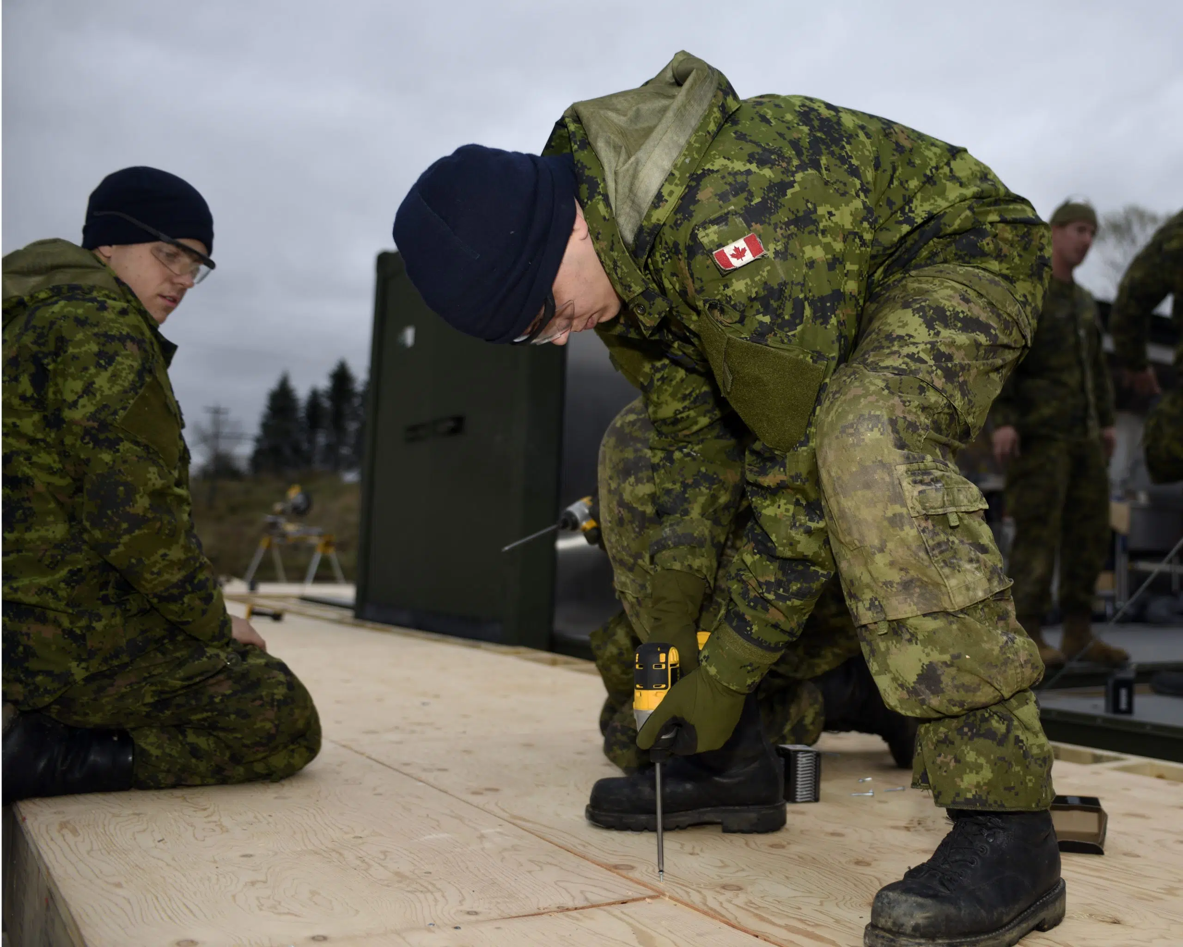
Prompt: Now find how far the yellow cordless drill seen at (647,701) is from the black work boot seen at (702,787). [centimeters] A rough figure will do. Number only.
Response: 30

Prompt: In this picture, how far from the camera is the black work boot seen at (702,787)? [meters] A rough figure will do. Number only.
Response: 2.19

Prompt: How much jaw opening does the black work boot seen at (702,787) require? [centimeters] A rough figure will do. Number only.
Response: 10

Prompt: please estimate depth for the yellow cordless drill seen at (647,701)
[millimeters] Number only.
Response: 1942

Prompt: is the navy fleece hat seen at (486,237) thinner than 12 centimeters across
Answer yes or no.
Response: no

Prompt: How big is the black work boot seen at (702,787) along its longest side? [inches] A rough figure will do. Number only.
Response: 11

